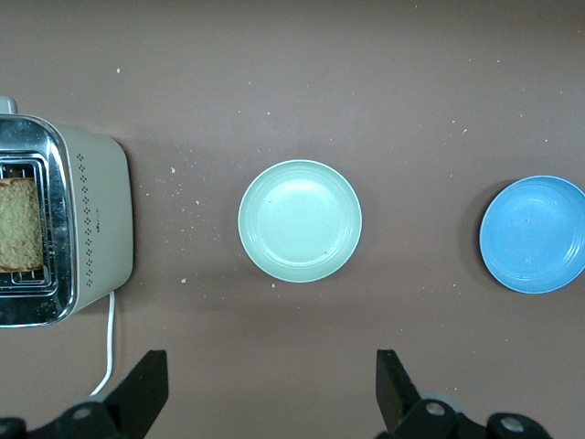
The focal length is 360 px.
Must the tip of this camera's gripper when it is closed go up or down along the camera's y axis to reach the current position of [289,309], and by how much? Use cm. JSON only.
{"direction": "down", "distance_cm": 8.5}

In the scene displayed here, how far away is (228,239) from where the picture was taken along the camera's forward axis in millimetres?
591

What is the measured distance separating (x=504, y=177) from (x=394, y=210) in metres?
0.192

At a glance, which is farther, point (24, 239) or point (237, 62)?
point (237, 62)

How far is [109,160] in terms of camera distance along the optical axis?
0.501 meters

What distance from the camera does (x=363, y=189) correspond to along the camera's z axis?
587 mm

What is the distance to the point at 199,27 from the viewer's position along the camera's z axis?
0.555m

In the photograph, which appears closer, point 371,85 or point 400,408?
point 400,408

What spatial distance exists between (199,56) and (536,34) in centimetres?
54.2

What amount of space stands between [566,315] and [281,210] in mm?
529

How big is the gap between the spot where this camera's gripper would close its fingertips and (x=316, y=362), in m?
0.488

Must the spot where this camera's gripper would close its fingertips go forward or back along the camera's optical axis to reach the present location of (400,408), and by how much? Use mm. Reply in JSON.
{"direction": "back", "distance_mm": 50}

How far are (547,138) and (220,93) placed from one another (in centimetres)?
54.2

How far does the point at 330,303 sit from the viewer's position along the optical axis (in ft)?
1.986

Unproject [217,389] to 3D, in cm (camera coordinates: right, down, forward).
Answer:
(-13.8, 29.0, 61.7)

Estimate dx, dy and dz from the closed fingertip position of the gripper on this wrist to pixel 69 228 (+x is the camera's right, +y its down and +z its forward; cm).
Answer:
(-25.4, -5.7, 24.5)

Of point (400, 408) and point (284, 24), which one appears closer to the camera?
point (400, 408)

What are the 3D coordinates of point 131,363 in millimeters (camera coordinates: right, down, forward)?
(-285, 242, 608)

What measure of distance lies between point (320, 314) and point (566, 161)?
0.485m

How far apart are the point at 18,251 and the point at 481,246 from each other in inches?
25.29

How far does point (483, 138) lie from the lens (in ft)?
1.907

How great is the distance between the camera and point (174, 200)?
0.582 m

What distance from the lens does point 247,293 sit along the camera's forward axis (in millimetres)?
601

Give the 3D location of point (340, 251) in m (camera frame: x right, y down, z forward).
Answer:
(0.074, 0.047, 0.584)

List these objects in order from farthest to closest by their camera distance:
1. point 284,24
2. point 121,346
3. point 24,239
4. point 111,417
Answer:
point 121,346 > point 284,24 > point 24,239 > point 111,417

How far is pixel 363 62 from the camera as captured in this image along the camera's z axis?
1.855 ft

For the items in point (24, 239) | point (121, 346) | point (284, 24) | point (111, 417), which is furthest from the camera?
point (121, 346)
